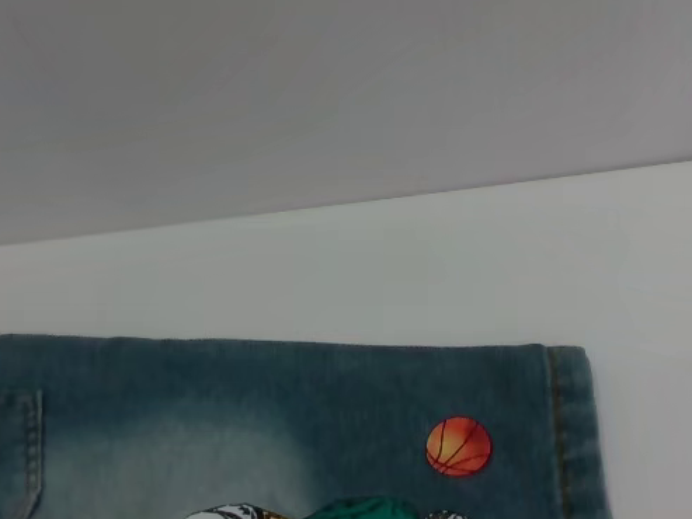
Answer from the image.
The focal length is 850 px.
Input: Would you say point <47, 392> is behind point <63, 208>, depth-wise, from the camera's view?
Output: No.
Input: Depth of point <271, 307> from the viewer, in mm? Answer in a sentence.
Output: It's roughly 435 mm from the lens.
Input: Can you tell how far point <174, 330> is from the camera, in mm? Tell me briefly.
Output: Estimated at 441 mm.
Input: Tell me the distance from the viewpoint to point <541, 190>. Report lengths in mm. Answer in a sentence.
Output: Its depth is about 448 mm.
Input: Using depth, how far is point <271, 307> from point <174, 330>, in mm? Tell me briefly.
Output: About 52 mm, straight-line.
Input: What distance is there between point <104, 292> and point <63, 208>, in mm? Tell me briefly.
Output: Close to 64 mm.
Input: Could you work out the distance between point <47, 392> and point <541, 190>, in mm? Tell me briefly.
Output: roughly 273 mm
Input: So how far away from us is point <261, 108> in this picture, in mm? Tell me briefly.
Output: Roughly 435 mm.
